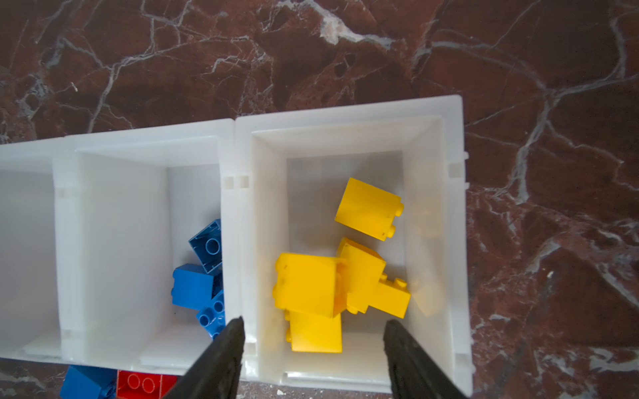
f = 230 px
[request] Quick check: is the hand left or right of the blue brick at pixel (90, 383) in the frame?
[reply] Right.
[request] From the gripper, is the white three-part bin at pixel (107, 200) toward the left or right edge of the image?
[reply] Left.
[request] Picture the gripper moving 200 millimeters forward the way it points: would its fingertips end up short of the white three-part bin at pixel (107, 200)? True or false?
[reply] False.
[request] Which vertical direction in the image is the white three-part bin at pixel (107, 200) from the blue brick at pixel (90, 383)? Answer up or down.
[reply] Up.
